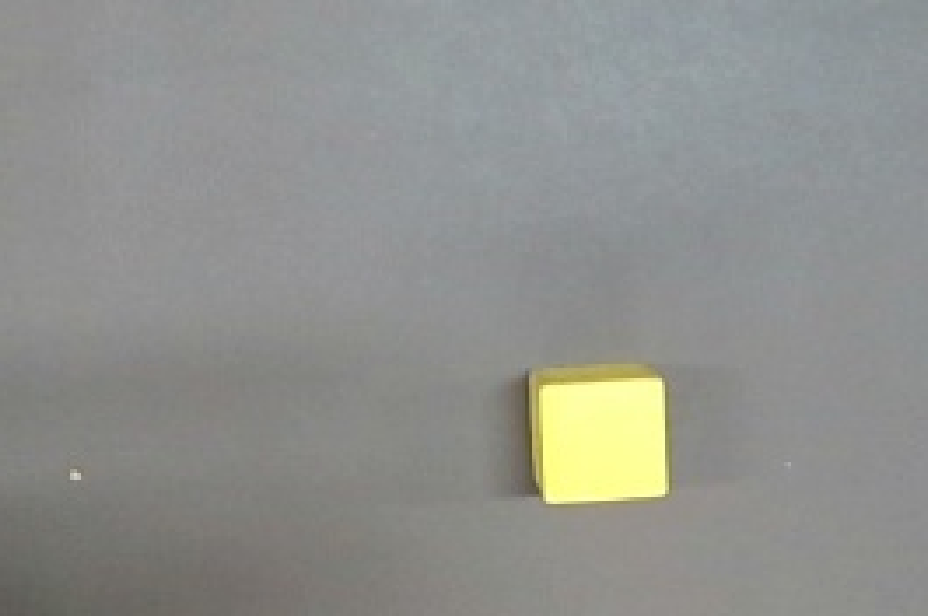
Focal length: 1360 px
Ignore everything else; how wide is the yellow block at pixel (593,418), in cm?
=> 5.2
